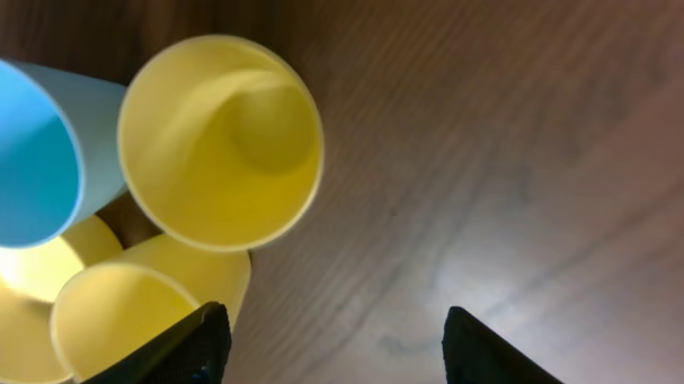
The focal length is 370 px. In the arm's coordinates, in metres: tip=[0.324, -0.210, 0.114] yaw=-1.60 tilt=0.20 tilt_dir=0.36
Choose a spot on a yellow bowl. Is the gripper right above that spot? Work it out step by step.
Yellow bowl: pixel (20, 275)
Spot straight below the gripper: (348, 209)
Gap right in the picture ≈ -0.225 m
Gap up in the picture ≈ -0.055 m
Picture right, in the arm's axes = (cos(yaw), sin(yaw)) = (cos(-1.60), sin(-1.60)) = (-0.029, -1.000)
Picture up, in the arm's axes = (-sin(yaw), cos(yaw)) = (1.000, -0.029)
Move = gap right * picture right + gap up * picture up = -0.225 * (-0.029, -1.000) + (-0.055) * (1.000, -0.029) = (-0.048, 0.227) m
Goal = tip + move = (0.324, -0.210) + (-0.048, 0.227) = (0.276, 0.017) m
Distance to move = sqrt((-0.048)^2 + 0.227^2) = 0.232 m
Lined up (within 0.02 m)? 0.232 >= 0.02, so no
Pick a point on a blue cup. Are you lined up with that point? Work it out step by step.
Blue cup: pixel (47, 172)
Spot straight below the gripper: (348, 209)
Gap right in the picture ≈ -0.143 m
Gap up in the picture ≈ 0.027 m
Picture right, in the arm's axes = (cos(yaw), sin(yaw)) = (cos(-1.60), sin(-1.60)) = (-0.029, -1.000)
Picture up, in the arm's axes = (-sin(yaw), cos(yaw)) = (1.000, -0.029)
Move = gap right * picture right + gap up * picture up = -0.143 * (-0.029, -1.000) + 0.027 * (1.000, -0.029) = (0.031, 0.142) m
Goal = tip + move = (0.324, -0.210) + (0.031, 0.142) = (0.355, -0.068) m
Distance to move = sqrt(0.031^2 + 0.142^2) = 0.145 m
Lined up (within 0.02 m)? 0.145 >= 0.02, so no
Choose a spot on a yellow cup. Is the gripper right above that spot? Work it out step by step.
Yellow cup: pixel (223, 146)
Spot straight below the gripper: (348, 209)
Gap right in the picture ≈ -0.066 m
Gap up in the picture ≈ 0.037 m
Picture right, in the arm's axes = (cos(yaw), sin(yaw)) = (cos(-1.60), sin(-1.60)) = (-0.029, -1.000)
Picture up, in the arm's axes = (-sin(yaw), cos(yaw)) = (1.000, -0.029)
Move = gap right * picture right + gap up * picture up = -0.066 * (-0.029, -1.000) + 0.037 * (1.000, -0.029) = (0.039, 0.065) m
Goal = tip + move = (0.324, -0.210) + (0.039, 0.065) = (0.363, -0.145) m
Distance to move = sqrt(0.039^2 + 0.065^2) = 0.076 m
Lined up (within 0.02 m)? 0.076 >= 0.02, so no
